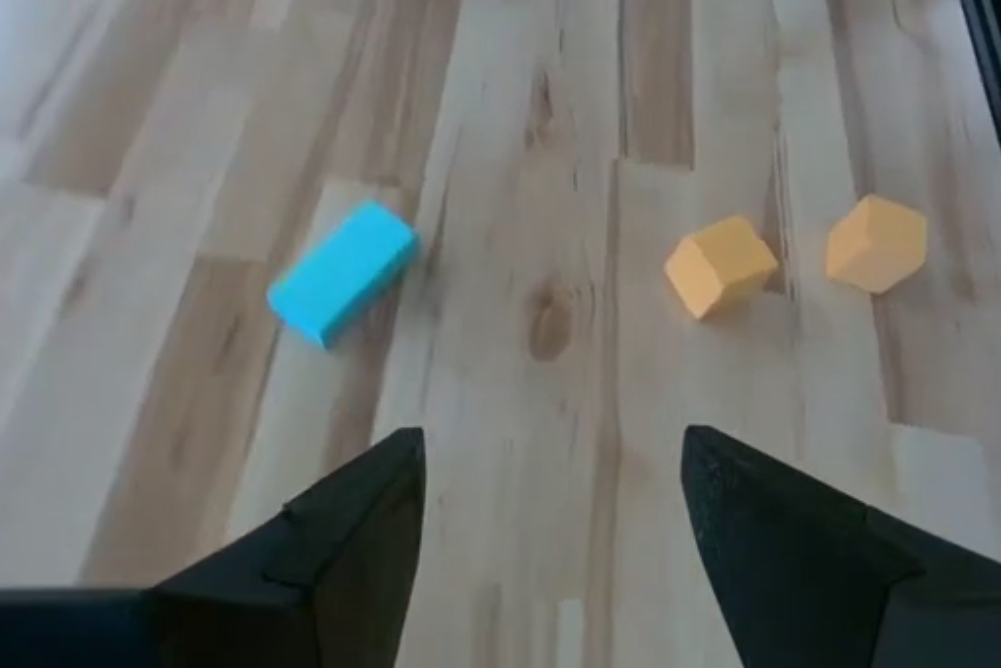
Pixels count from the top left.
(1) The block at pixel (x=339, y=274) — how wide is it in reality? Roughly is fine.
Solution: about 30 millimeters
